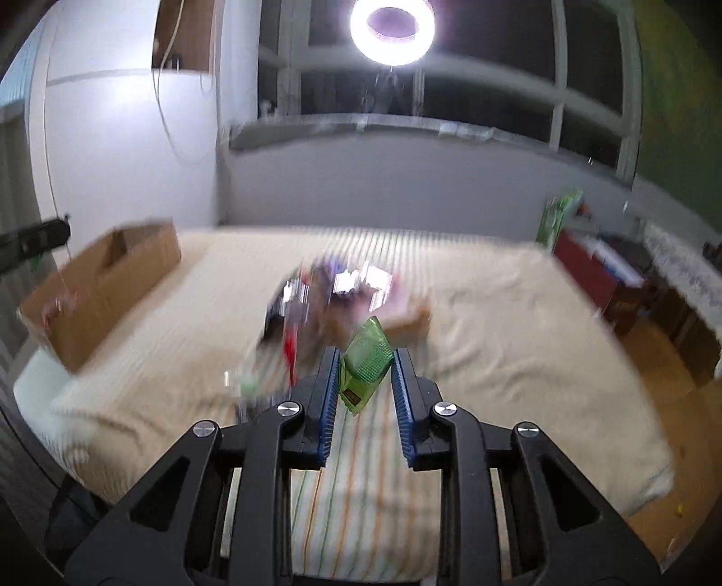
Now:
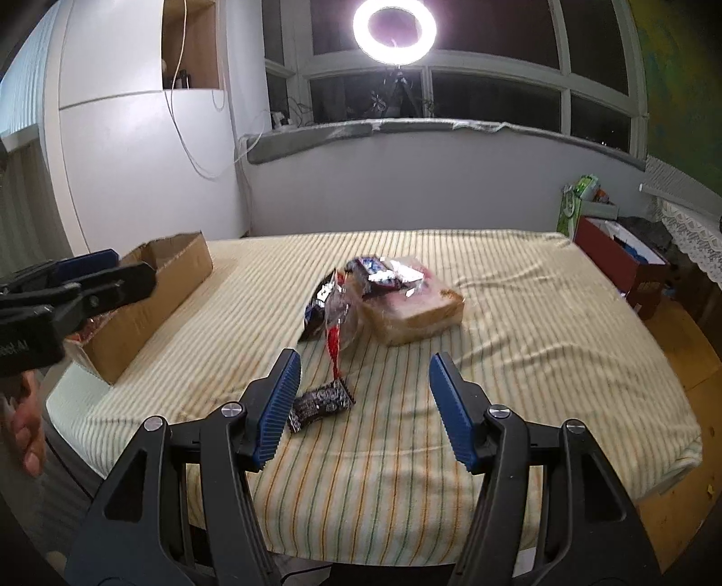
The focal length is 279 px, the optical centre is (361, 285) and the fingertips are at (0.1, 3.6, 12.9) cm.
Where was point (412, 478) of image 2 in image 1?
[365, 494]
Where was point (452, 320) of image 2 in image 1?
[419, 329]
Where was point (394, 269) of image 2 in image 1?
[362, 272]
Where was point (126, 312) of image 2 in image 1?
[90, 298]
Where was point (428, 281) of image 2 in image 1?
[397, 286]
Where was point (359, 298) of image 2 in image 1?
[323, 300]
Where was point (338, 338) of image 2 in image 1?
[295, 342]
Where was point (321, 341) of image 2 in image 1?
[281, 342]
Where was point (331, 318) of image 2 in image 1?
[291, 320]
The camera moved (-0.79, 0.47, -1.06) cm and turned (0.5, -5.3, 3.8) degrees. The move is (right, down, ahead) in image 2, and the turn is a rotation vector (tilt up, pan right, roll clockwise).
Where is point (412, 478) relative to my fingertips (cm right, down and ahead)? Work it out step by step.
In image 1: (365, 494)
Lens distortion: too large to triangulate
Depth by eye ≈ 13.3 cm
Right of the camera ≈ 3.0 cm
Down from the camera ≈ 11.4 cm
Offset = (right, down, depth) − fingertips = (3.0, 11.4, 13.3) − (0.1, 3.6, 12.9) = (2.9, 7.8, 0.4) cm
Between the fingers? no
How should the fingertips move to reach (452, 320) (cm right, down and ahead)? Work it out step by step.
In image 1: (419, 329)
Lens distortion: small
Without the rotation = (419, 329) rotated by (-0.5, 5.3, -3.8) degrees = (450, 328)
Disparity in y = 328 − 320 = 8 px, too small to triangulate
Depth by eye ≈ 23.4 cm
Right of the camera ≈ 7.9 cm
Down from the camera ≈ 3.1 cm
Offset = (right, down, depth) − fingertips = (7.9, 3.1, 23.4) − (0.1, 3.6, 12.9) = (7.8, -0.5, 10.5) cm
Between the fingers? no
